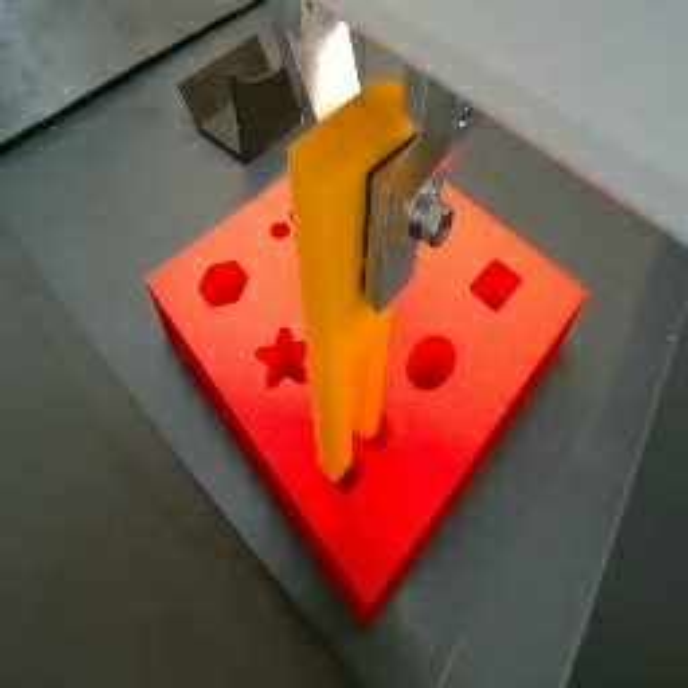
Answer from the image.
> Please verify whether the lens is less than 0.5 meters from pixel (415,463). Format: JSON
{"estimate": true}
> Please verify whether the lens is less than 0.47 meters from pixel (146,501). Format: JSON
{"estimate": true}
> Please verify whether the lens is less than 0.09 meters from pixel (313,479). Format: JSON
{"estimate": false}
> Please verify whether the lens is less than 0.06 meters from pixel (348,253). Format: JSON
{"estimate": false}
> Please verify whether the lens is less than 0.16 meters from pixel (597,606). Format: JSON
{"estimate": false}
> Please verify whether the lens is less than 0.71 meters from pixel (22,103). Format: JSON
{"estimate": true}
